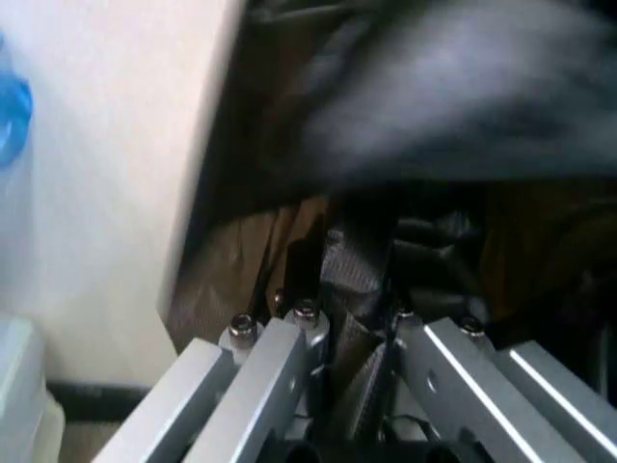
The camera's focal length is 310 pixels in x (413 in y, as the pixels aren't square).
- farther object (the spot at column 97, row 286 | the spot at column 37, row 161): The spot at column 97, row 286
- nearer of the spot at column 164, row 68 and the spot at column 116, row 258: The spot at column 164, row 68
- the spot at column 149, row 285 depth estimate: 37.8 cm
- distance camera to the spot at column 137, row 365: 42.2 cm
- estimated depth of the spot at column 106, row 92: 29.7 cm
